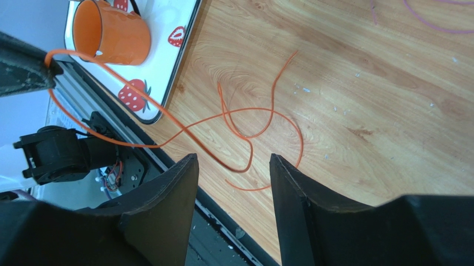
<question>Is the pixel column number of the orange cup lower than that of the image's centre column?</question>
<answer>yes</answer>
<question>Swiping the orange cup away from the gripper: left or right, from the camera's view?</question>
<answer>left</answer>
